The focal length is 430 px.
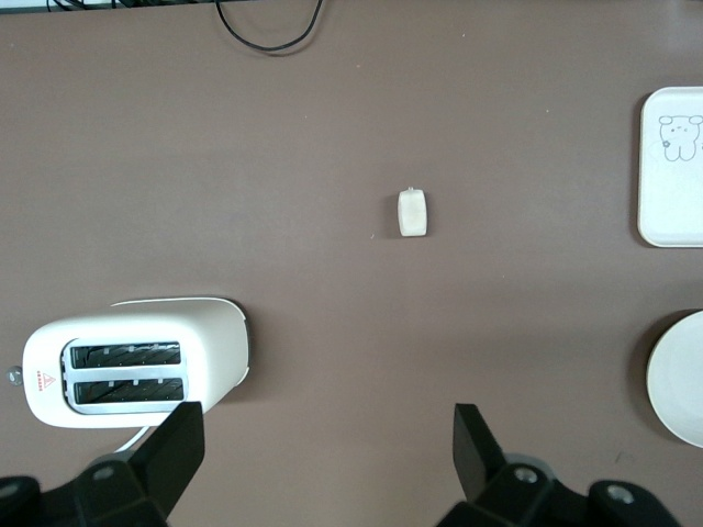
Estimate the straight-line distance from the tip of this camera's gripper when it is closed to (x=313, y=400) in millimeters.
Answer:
481

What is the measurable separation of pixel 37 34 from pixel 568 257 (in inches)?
32.81

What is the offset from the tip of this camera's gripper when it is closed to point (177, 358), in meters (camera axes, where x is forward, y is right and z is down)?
(0.332, -0.198, 0.044)

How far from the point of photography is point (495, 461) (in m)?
0.114

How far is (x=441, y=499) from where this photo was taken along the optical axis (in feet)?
2.040

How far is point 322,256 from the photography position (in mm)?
616

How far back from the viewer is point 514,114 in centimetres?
59.8

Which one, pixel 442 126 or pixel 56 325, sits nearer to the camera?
pixel 56 325

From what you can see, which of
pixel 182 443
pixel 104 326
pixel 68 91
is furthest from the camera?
pixel 68 91

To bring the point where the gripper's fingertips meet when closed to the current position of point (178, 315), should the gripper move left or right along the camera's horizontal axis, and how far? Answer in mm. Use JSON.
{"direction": "left", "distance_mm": 200}

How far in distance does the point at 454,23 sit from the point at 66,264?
665mm

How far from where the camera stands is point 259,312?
0.622m

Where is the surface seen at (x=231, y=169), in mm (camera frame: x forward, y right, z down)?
(616, -179, -143)

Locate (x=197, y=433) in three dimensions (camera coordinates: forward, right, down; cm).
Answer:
(14.5, -5.4, 5.7)

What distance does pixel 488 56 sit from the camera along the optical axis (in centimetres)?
59.6

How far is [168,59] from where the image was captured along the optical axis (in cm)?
61.3

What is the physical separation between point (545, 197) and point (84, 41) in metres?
0.705

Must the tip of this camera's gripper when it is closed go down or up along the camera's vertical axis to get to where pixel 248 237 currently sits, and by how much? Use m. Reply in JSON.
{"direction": "up", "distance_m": 0.107}

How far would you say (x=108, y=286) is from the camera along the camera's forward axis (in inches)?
24.76

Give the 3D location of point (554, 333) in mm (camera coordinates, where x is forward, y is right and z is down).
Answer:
(607, 286, 93)

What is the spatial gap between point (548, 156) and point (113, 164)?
24.77 inches

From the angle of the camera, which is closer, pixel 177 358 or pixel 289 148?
pixel 177 358

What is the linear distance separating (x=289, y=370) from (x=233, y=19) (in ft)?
1.690

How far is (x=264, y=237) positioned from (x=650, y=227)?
54.7 centimetres

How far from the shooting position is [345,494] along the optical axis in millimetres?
627

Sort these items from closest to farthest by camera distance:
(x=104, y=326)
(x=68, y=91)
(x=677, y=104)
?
(x=104, y=326) → (x=677, y=104) → (x=68, y=91)

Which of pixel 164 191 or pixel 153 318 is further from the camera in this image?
pixel 164 191
